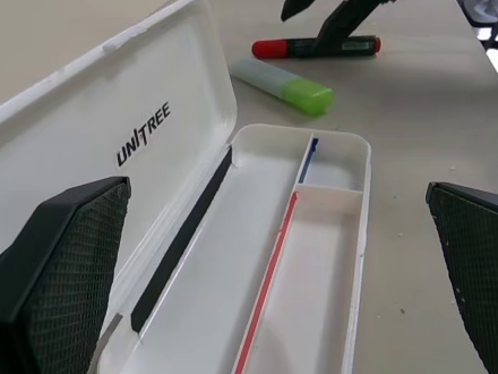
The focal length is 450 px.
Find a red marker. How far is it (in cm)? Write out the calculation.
Position in the image: (358, 45)
Edge pixels: (252, 49), (380, 45)
Size in the image = sqrt((380 - 252)**2 + (49 - 45)**2) = 128 px
Physical size ~ 12.4 cm
Distance from the camera = focal length * physical size / size in the image = 450 * 12.4 / 128 = 43.6 cm
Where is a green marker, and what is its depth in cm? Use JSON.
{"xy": [298, 91], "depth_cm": 34.2}
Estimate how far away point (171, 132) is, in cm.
22.7
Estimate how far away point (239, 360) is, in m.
0.167
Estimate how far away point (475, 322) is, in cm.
8.2
